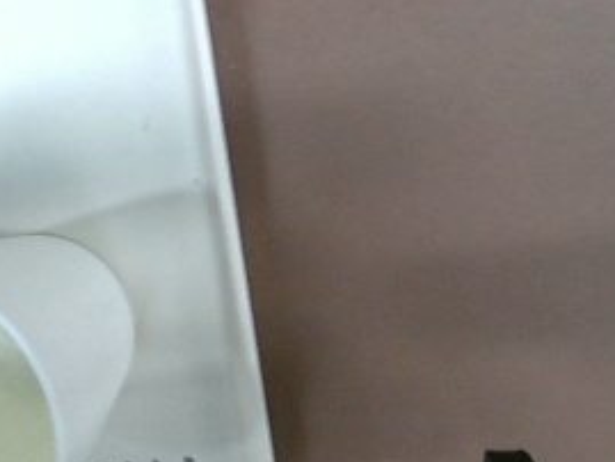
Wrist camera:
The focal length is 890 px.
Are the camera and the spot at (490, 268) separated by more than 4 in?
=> yes
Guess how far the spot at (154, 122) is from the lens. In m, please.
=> about 0.256 m
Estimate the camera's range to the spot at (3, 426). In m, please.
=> about 0.279 m
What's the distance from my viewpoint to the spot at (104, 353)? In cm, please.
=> about 23.6 cm
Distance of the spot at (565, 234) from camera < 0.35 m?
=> yes
